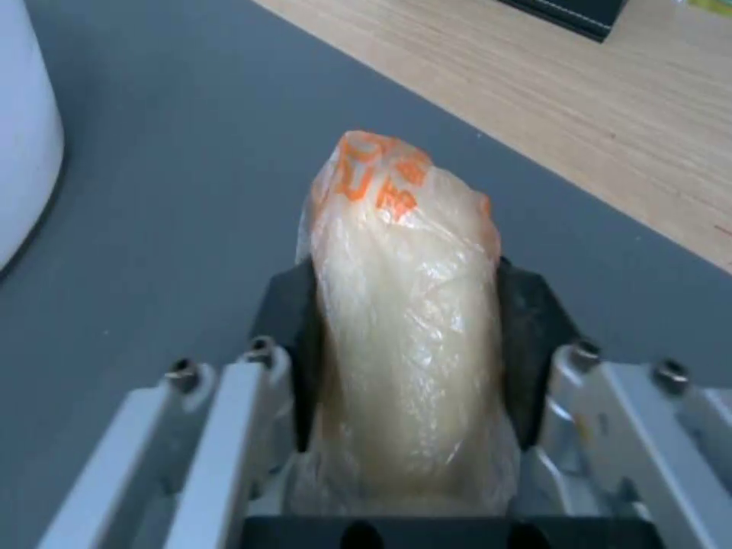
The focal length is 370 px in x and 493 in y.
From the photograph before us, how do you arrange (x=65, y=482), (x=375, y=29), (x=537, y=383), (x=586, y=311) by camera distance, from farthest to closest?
(x=375, y=29)
(x=586, y=311)
(x=65, y=482)
(x=537, y=383)

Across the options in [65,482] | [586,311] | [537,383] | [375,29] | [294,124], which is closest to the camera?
[537,383]

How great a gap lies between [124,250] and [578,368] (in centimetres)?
17.3

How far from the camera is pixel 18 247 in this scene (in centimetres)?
15.4

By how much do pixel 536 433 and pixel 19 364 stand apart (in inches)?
6.88

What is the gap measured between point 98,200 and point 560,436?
0.199 metres

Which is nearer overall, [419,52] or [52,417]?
[52,417]

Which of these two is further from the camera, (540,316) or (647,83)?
(647,83)

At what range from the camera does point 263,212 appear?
17.5cm

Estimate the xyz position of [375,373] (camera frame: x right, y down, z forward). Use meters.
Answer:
(0.002, 0.019, 0.096)

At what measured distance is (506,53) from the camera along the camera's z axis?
0.257 m

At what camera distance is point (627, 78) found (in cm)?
24.9

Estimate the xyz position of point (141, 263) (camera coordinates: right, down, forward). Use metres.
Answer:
(-0.097, -0.004, 0.158)

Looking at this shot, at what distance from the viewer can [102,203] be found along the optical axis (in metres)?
0.172

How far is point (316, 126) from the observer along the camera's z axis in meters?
0.207

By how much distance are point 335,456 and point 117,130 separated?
0.606 feet

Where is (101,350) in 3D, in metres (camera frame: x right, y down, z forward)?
(-0.101, 0.021, 0.139)

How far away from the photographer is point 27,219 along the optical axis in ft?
0.509

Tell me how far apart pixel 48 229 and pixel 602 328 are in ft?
0.783

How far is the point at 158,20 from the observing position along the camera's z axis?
9.98 inches

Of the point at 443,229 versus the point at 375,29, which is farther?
the point at 375,29

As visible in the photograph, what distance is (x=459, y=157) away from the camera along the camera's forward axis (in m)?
0.196

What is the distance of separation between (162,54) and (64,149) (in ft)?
0.252
